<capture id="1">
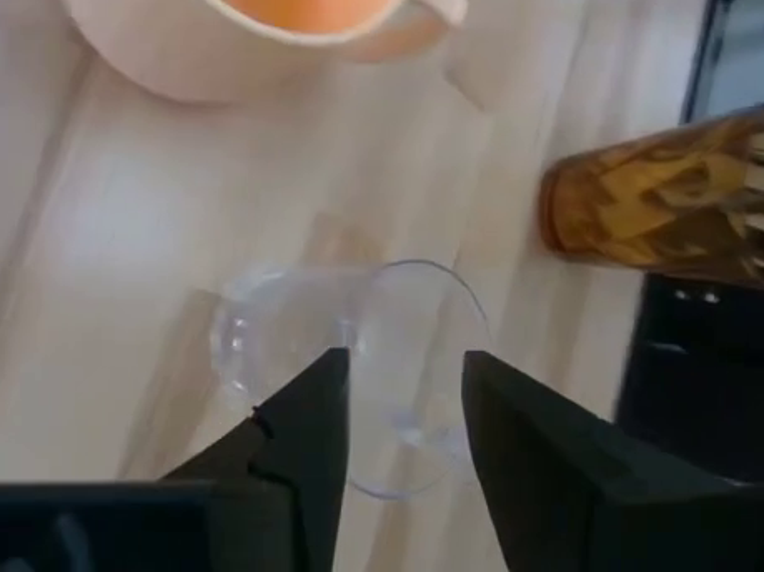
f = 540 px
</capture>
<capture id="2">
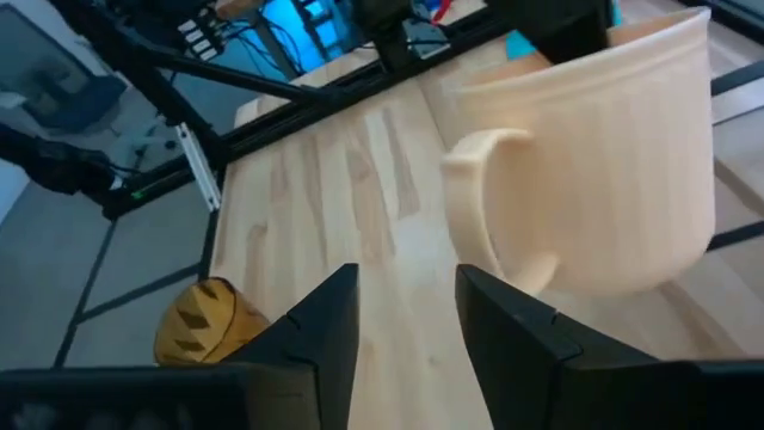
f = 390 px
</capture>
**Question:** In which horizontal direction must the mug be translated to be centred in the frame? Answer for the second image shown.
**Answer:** left

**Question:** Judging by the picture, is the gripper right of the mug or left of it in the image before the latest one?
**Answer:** right

